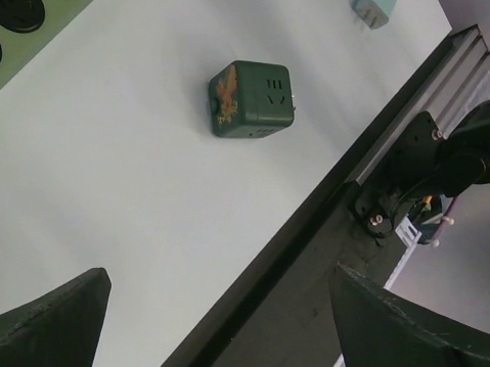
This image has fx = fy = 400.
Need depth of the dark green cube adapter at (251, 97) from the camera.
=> That's 340 mm.
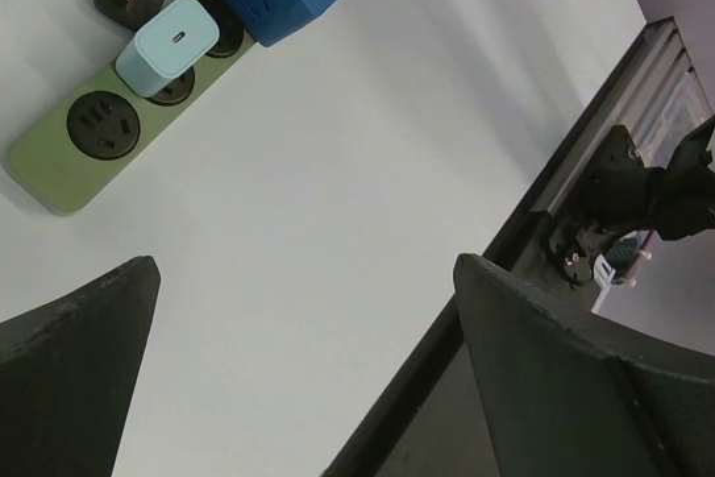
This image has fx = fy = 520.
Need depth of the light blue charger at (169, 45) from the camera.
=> That's 250 mm.
